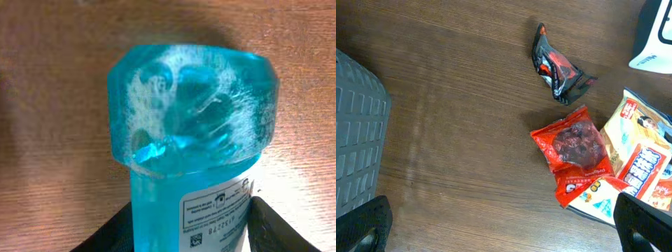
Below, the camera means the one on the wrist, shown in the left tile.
[INFO] measured fingertip distance to the bottle located at [191, 120] (centimetres): 4.7
